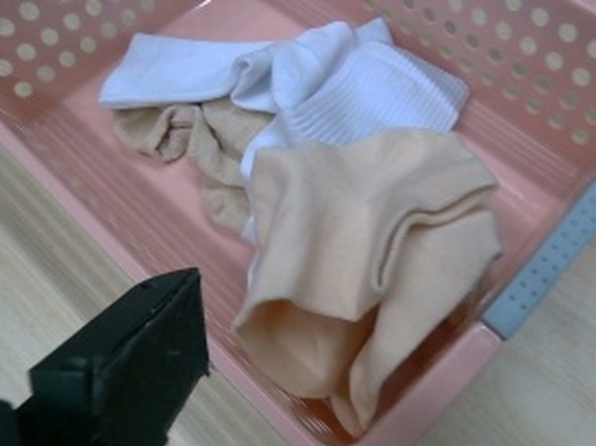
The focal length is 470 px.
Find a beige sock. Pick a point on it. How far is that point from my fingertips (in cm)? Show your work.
Where the fingertips would meet: at (399, 288), depth: about 11.2 cm
Beige sock: at (351, 201), depth: about 18.3 cm
Forward = object depth - fingertip depth = 18.3 - 11.2 = 7.1 cm
Right of the fingertips: about -1.3 cm
Down from the fingertips: about -2.9 cm
Distance = sqrt(forward^2 + right^2 + down^2) = sqrt(7.1^2 + (-1.3)^2 + (-2.9)^2) = 7.8 cm
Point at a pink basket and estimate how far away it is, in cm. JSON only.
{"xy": [581, 83], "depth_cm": 22.4}
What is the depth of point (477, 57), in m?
0.257
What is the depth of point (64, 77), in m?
0.278
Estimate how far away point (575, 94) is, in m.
0.231
